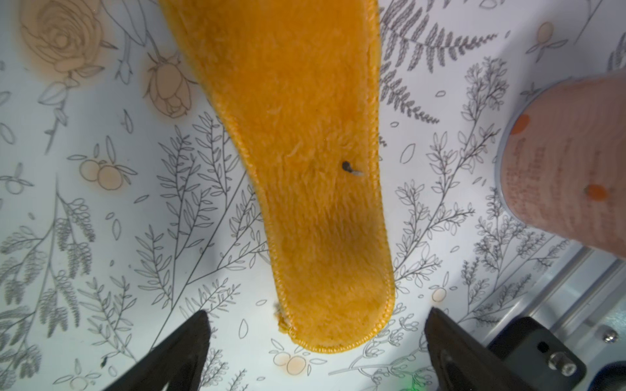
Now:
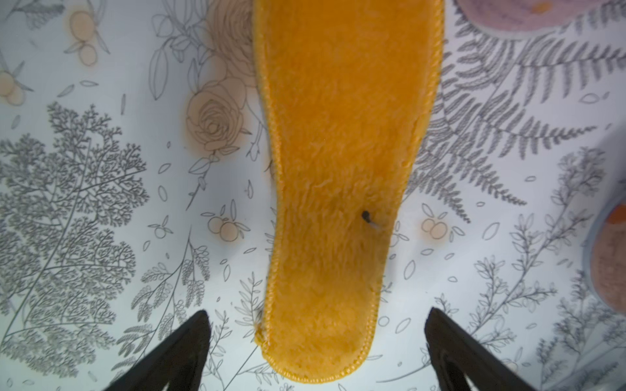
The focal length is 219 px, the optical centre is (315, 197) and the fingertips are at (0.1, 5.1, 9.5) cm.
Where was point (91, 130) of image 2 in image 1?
out of view
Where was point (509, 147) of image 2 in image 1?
[417, 59]
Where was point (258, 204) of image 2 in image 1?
[141, 140]
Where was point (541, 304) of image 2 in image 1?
[462, 225]
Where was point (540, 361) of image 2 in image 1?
[465, 283]
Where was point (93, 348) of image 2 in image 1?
out of view
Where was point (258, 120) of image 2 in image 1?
[124, 31]
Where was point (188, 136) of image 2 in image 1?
[28, 52]
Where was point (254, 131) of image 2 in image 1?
[119, 44]
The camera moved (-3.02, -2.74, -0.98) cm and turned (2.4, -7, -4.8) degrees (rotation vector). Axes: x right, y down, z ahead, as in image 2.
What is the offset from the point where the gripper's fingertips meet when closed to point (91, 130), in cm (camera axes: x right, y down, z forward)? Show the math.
Match in image 1: out of view, so can't triangulate
Depth by eye ≈ 10.5 cm
Right of the camera ≈ -10.8 cm
Down from the camera ≈ -3.0 cm
From the fingertips = (right, down, depth) − fingertips = (-10.8, -3.0, 10.5) − (0.1, 5.1, 9.5) = (-10.9, -8.1, 1.0) cm
Is that point where the fingertips would close? no
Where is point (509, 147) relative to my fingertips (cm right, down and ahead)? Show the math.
Match in image 1: (417, 59)
Lens distortion: small
Without the rotation = (417, 59) rotated by (-2.4, 7, 4.8) degrees = (460, 73)
Shift in y = 73 − 147 = -74 px
Pixels from centre = 73 − 197 = -124 px
Depth = (focal length × move down − pixels from centre × move ahead) ÷ shift = (219 × (-2.74) − (-124) × (-0.98)) ÷ (-74) = (-600.06 − 121.52) ÷ (-74) = -721.58 ÷ (-74) = 9.8 cm
Right of the camera = (x − centre x) × depth ÷ focal length = (509 − 315) × 9.8 ÷ 219 = 8.7 cm
Down from the camera = (y − centre y) × depth ÷ focal length = (147 − 197) × 9.8 ÷ 219 = -2.2 cm
From the fingertips = (right, down, depth) − fingertips = (8.7, -2.2, 9.8) − (0.1, 5.1, 9.5) = (8.6, -7.3, 0.3) cm
Is that point where the fingertips would close? no
